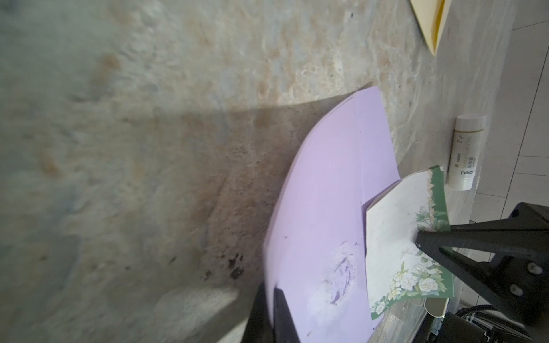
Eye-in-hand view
Estimate the camera's range to the glue stick at pixel (466, 154).
1: 18 inches
2: 35 inches
3: 10 inches
4: 68 inches
3: 10 inches

Estimate the camera's range to the point at (459, 11).
1: 7 inches
2: 4 inches
3: 14 inches
1: 7 inches

Estimate the camera's range to the point at (223, 77).
1: 7 inches
2: 4 inches
3: 3 inches
3: 3 inches

Estimate the camera's range to the point at (427, 25).
1: 3 inches
2: 6 inches
2: 6 inches

Estimate the camera's range to the point at (235, 92).
1: 3 inches
2: 2 inches
1: 3 inches

Estimate the camera's range to the point at (432, 191).
1: 10 inches
2: 15 inches
3: 4 inches
4: 6 inches
4: 6 inches

